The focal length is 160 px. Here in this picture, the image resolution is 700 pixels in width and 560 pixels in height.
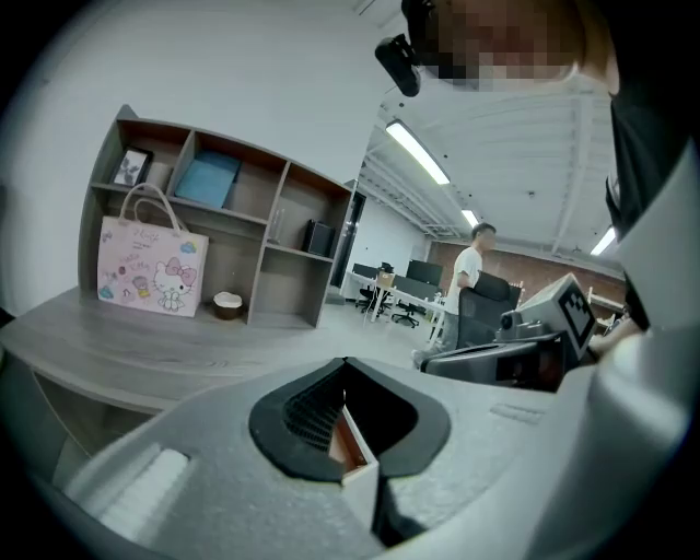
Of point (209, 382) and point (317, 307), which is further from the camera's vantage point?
point (317, 307)

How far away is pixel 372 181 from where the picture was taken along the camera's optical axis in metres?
3.353

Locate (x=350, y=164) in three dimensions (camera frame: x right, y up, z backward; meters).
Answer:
(0.017, 0.520, -0.664)

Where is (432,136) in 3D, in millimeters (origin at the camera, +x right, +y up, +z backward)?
(1131, 1875, -1619)

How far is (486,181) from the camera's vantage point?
1.959 meters

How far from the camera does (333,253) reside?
23.92 inches

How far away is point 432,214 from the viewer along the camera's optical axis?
386.0cm

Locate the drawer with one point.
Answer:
(347, 443)

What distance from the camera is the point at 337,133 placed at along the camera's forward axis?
0.591 meters

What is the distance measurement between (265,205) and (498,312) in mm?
1468

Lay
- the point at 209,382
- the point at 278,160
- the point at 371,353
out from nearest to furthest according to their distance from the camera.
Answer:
the point at 209,382 < the point at 278,160 < the point at 371,353

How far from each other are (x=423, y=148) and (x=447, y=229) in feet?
11.646

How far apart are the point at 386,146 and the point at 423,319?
4275 mm

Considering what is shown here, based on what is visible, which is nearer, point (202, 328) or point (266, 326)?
point (202, 328)

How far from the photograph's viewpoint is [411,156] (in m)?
2.169

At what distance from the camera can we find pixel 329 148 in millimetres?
593

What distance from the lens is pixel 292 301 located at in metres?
0.677

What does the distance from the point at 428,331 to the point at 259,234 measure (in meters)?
3.845
